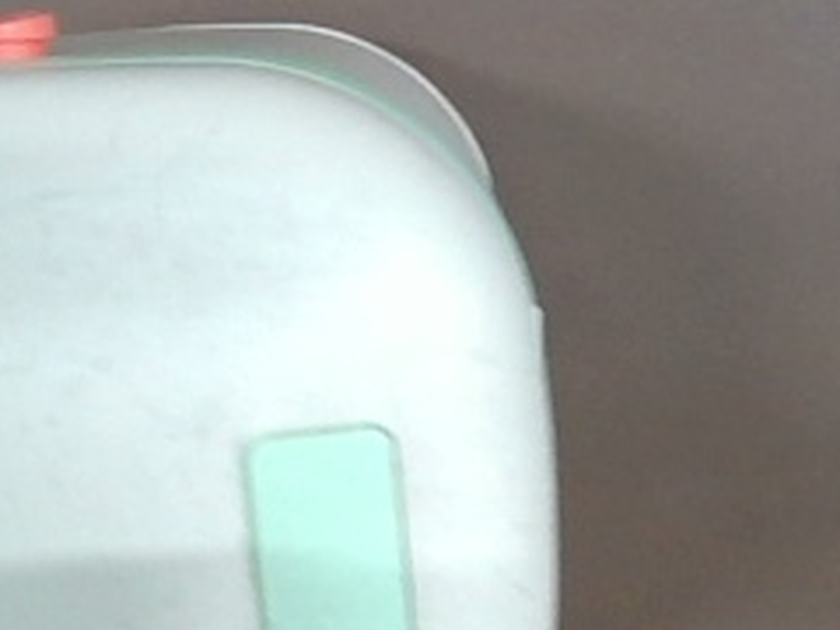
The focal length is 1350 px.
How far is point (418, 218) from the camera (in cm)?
22.3
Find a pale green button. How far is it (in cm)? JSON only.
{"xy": [323, 488], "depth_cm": 22.6}
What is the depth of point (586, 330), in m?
0.413
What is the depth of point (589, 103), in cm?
39.7
